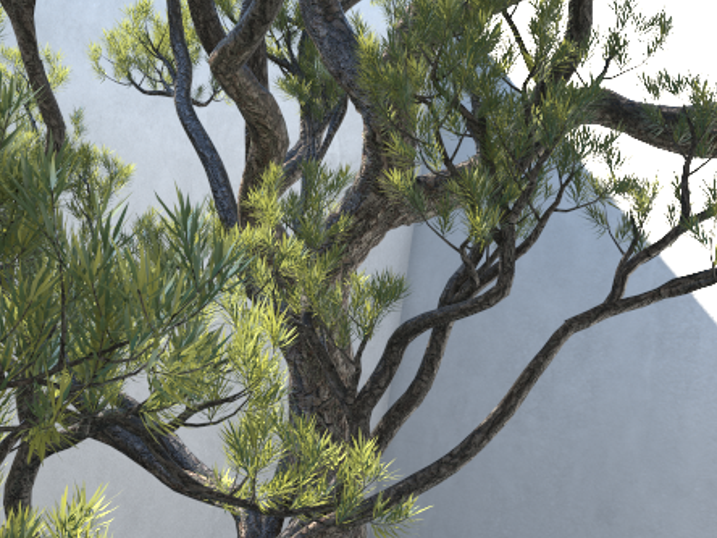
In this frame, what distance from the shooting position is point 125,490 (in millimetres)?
5628

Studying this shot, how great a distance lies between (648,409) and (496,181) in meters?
4.19

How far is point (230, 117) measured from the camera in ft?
19.3

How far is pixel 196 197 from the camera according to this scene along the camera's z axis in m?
5.78

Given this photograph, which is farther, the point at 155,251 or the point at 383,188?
the point at 383,188

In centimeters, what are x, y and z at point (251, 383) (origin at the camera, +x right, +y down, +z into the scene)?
(-9, 10, 125)

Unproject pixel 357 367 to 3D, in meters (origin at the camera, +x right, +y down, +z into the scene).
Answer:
(0.00, 0.13, 1.83)

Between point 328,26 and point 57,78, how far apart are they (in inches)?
34.4

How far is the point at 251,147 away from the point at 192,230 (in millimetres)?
1420

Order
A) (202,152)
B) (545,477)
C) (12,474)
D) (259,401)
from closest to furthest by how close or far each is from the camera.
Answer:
1. (259,401)
2. (12,474)
3. (202,152)
4. (545,477)

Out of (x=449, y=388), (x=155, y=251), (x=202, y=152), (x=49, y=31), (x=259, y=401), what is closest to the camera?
(x=155, y=251)

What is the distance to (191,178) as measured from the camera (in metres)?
5.75

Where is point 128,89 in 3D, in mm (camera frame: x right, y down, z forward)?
(-891, -695, 5510)

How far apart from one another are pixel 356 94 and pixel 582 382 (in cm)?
386

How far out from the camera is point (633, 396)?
5.73 m

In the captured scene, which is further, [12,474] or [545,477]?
[545,477]

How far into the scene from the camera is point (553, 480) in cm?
595

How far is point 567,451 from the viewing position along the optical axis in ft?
19.4

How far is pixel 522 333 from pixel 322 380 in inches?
151

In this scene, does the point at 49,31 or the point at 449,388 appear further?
the point at 449,388

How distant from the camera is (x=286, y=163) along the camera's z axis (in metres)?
2.70

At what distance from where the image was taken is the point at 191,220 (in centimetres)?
69

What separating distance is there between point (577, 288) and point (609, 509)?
0.91m
